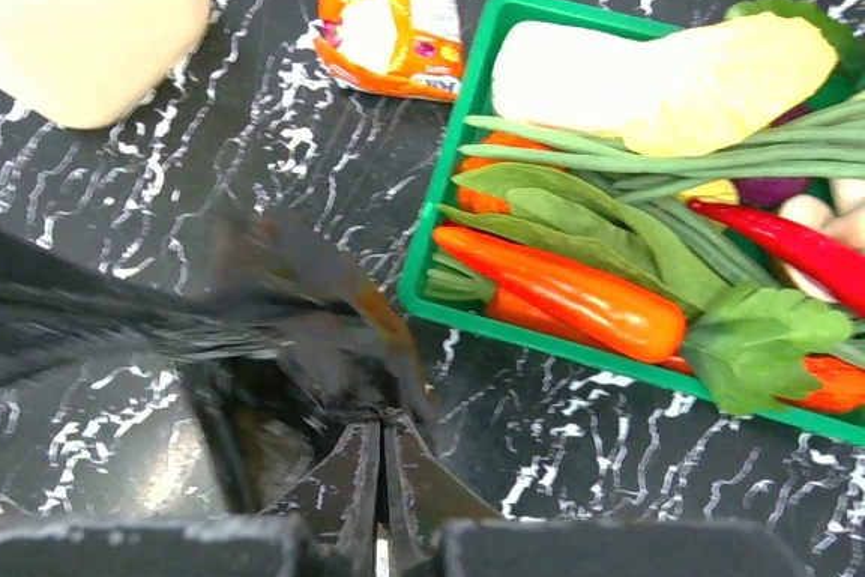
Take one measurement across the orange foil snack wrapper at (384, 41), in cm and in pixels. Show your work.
Actual size ≈ 11.5 cm
Endpoints: (314, 41), (460, 41)
Size in pixels = 460 - 314 = 146 px
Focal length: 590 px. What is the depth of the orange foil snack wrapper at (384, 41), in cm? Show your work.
Distance = focal length × actual size / size in pixels = 590 × 11.5 / 146 = 46.5 cm
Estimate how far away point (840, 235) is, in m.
0.391
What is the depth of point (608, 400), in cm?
45.1
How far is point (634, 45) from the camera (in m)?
0.402
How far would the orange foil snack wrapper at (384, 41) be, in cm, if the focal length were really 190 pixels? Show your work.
Distance = focal length × actual size / size in pixels = 190 × 11.5 / 146 = 15.0 cm
